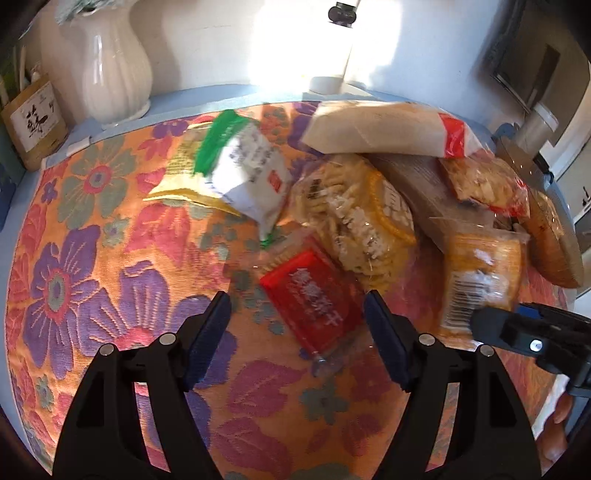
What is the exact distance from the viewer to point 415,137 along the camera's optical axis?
122 mm

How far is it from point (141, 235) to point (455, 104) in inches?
24.90

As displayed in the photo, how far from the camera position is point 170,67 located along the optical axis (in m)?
0.21

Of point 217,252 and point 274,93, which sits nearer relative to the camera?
point 217,252

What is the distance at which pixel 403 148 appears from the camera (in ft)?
0.41

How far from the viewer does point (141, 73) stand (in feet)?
0.52

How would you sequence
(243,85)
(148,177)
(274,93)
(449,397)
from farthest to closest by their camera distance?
1. (243,85)
2. (274,93)
3. (148,177)
4. (449,397)

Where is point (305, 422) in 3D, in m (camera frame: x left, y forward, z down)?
(-0.005, 0.091, 0.097)

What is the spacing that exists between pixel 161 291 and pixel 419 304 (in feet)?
0.54

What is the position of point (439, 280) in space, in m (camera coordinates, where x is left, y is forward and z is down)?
(-0.109, 0.148, 0.032)

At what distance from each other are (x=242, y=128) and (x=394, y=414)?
191 millimetres

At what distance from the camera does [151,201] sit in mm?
140

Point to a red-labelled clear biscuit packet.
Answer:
(314,299)

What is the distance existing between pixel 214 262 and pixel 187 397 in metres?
0.08

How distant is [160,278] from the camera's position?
11.6cm

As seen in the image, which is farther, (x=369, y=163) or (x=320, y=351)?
(x=369, y=163)

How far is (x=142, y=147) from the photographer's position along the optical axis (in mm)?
164

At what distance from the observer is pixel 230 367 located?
0.10 meters
